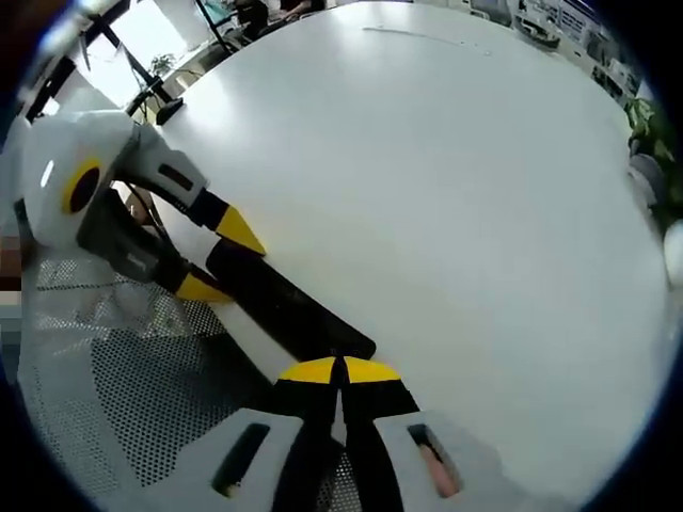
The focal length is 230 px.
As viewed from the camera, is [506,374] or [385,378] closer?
[385,378]

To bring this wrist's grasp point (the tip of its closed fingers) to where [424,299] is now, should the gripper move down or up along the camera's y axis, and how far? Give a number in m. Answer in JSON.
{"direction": "up", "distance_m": 0.027}

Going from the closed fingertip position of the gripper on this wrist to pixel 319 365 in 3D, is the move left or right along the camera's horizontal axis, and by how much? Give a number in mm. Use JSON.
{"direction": "left", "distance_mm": 21}

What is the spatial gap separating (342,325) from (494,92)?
0.335 meters

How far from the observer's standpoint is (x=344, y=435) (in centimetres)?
11.5

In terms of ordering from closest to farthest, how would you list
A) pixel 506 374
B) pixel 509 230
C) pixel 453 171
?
pixel 506 374, pixel 509 230, pixel 453 171

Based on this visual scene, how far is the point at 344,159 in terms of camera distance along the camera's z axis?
0.190 meters

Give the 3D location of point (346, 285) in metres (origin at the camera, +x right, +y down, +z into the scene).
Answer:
(0.004, 0.020, 0.155)

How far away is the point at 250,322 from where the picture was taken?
158 millimetres

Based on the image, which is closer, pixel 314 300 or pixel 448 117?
pixel 314 300

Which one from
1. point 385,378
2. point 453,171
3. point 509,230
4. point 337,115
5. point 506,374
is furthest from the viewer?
point 337,115

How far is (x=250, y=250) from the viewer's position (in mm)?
164

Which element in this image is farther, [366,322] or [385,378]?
[366,322]

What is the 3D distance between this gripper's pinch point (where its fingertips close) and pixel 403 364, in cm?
3.3

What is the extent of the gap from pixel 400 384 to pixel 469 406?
0.086 meters

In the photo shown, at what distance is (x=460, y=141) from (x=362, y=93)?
13.4 cm

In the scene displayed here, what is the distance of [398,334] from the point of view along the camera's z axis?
5.36 inches

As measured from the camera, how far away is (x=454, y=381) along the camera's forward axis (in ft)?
0.383

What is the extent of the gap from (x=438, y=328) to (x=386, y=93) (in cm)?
25.3

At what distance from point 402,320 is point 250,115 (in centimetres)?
32.2

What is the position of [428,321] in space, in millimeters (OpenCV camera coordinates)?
(58, 43, 134)

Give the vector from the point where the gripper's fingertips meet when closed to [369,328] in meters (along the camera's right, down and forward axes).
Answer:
(0.008, -0.008, 0.014)

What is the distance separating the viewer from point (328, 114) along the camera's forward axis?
0.714 ft

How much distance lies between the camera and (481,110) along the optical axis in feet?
0.578

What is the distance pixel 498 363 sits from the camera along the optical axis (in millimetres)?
112

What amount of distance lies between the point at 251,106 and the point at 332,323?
33.1 cm

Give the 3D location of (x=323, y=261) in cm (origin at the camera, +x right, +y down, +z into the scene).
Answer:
(-1.2, 0.4, 16.4)
